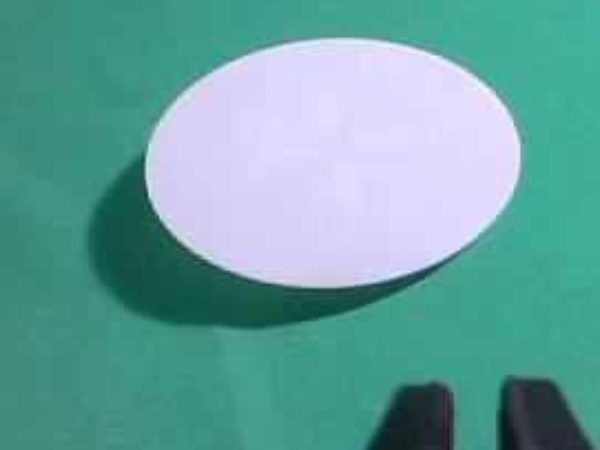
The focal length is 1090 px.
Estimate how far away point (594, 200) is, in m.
0.327
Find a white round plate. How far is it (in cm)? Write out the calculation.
Pixel: (333, 160)
Opposite edges: (145, 164), (521, 164)
Span in the image = 521 - 145 = 376 px
Real span ≈ 11.9 cm
Distance from the camera = focal length × real span / span in the image = 1090 × 11.9 / 376 = 34.5 cm
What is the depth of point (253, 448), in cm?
27.3
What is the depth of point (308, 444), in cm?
27.2
